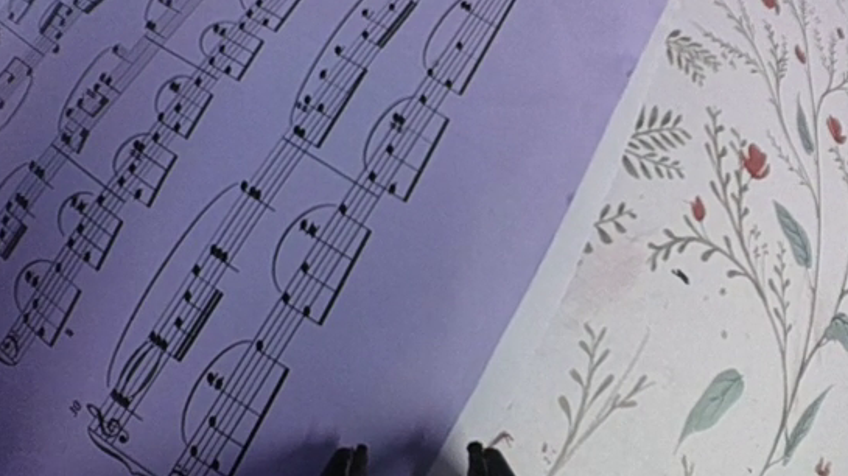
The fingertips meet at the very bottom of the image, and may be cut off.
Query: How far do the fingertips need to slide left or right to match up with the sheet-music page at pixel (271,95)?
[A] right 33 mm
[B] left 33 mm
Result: B
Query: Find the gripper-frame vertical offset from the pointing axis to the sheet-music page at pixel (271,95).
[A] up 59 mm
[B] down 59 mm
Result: A
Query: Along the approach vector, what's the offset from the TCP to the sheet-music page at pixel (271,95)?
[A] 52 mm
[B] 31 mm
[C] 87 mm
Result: A
